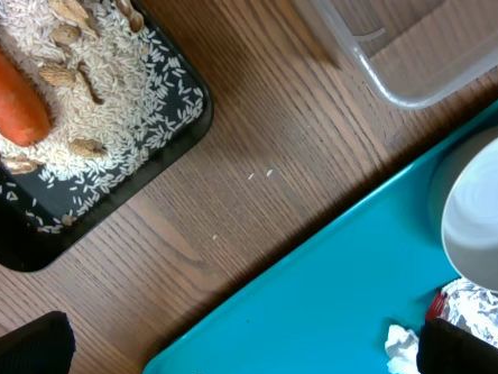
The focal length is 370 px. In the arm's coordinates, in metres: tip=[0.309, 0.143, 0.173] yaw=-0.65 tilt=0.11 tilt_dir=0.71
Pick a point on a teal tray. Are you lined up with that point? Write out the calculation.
Teal tray: pixel (284, 347)
Where the gripper would land: (240, 163)
Error right in the image ≈ 0.039 m
Error up in the image ≈ -0.166 m
Image right, in the arm's axes = (cos(yaw), sin(yaw)) = (cos(-0.65), sin(-0.65)) = (0.796, -0.605)
Image up, in the arm's axes = (-sin(yaw), cos(yaw)) = (0.605, 0.796)
Move = error right × image right + error up × image up = 0.039 × (0.796, -0.605) + (-0.166) × (0.605, 0.796) = (-0.069, -0.156) m
Goal = tip + move = (0.309, 0.143) + (-0.069, -0.156) = (0.240, -0.013) m
Distance to move = √((-0.069)² + (-0.156)²) = 0.171 m
Lined up (within 0.02 m)? 0.171 ≥ 0.02, so no
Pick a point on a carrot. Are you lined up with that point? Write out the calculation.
Carrot: pixel (10, 102)
Where the gripper would land: (240, 163)
Error right in the image ≈ -0.137 m
Error up in the image ≈ 0.044 m
Image right, in the arm's axes = (cos(yaw), sin(yaw)) = (cos(-0.65), sin(-0.65)) = (0.796, -0.605)
Image up, in the arm's axes = (-sin(yaw), cos(yaw)) = (0.605, 0.796)
Move = error right × image right + error up × image up = -0.137 × (0.796, -0.605) + 0.044 × (0.605, 0.796) = (-0.082, 0.118) m
Goal = tip + move = (0.309, 0.143) + (-0.082, 0.118) = (0.227, 0.261) m
Distance to move = √((-0.082)² + 0.118²) = 0.144 m
Lined up (within 0.02 m)? 0.144 ≥ 0.02, so no
